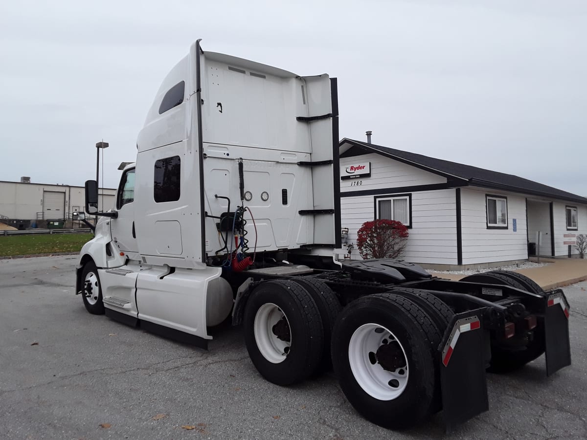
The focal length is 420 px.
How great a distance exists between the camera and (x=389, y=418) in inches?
122

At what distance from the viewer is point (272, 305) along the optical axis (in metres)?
4.23

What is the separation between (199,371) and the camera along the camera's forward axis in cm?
450

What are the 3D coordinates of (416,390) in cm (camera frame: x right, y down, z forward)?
(84, 117, 290)

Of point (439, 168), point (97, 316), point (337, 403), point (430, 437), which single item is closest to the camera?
point (430, 437)

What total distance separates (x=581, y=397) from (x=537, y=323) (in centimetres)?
80

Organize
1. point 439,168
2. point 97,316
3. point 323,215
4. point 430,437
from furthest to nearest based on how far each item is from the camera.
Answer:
point 439,168 > point 97,316 > point 323,215 > point 430,437

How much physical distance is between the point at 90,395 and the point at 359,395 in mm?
2455

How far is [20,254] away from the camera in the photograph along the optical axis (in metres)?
18.3

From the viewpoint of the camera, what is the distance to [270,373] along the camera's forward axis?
4.10 meters

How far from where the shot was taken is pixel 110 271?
263 inches

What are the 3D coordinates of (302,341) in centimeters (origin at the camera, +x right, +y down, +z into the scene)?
(8, 110, 379)

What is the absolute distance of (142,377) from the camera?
432cm

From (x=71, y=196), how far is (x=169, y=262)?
55516 mm

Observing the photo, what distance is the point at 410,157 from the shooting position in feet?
47.7

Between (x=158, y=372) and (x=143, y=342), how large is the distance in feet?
4.03

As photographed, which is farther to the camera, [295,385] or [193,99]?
[193,99]

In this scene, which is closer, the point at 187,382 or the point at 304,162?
the point at 187,382

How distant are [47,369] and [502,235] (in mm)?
13955

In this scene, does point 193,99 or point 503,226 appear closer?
point 193,99

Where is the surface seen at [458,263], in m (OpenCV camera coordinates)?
(4.89, 1.28, 12.52)

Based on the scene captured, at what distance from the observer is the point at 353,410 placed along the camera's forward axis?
350 cm

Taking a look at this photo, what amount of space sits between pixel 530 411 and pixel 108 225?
6.51 metres
